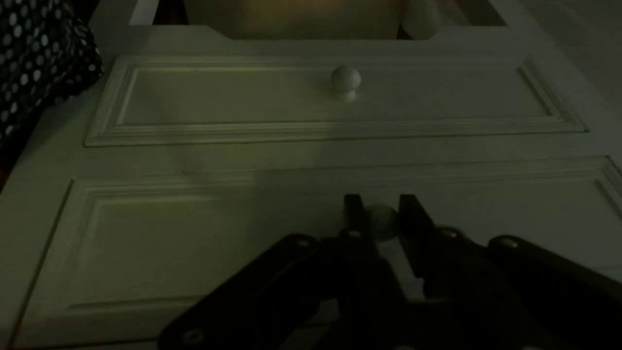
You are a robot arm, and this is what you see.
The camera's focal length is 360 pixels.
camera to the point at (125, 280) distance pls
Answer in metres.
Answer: 0.153 m.
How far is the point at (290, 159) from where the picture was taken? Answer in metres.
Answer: It's roughly 0.197 m from the lens.
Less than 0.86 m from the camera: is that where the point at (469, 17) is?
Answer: yes
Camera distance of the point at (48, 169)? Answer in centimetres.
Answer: 18.3 cm from the camera.
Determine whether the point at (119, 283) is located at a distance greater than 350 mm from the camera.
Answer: no
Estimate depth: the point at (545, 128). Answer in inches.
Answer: 8.8 in, roughly.
